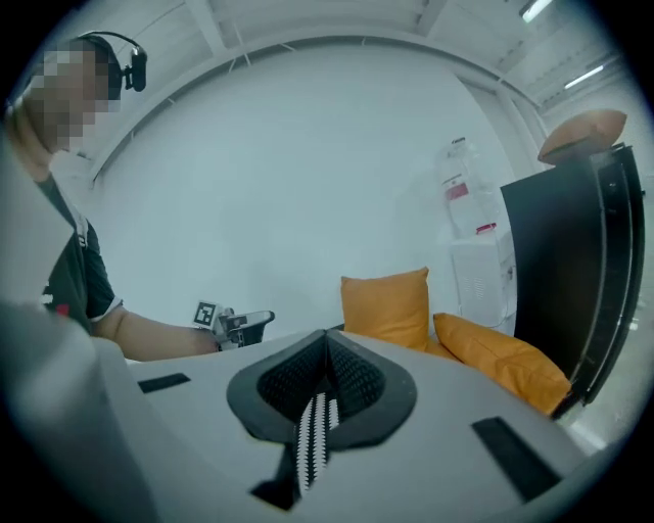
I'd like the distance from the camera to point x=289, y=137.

Its depth is about 64.7 centimetres.

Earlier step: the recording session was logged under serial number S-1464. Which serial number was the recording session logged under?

The recording session was logged under serial number S-1464.

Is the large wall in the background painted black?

No, the large wall in the background is white.

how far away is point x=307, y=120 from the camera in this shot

64.1 centimetres or so.

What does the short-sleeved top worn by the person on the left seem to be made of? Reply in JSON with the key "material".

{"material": "fabric"}

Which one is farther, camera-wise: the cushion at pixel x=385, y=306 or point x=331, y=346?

Probably the cushion at pixel x=385, y=306.

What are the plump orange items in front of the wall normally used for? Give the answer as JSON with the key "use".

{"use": "leaning or resting on for comfort"}

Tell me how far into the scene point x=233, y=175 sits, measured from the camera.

I'd say 64.7 centimetres.

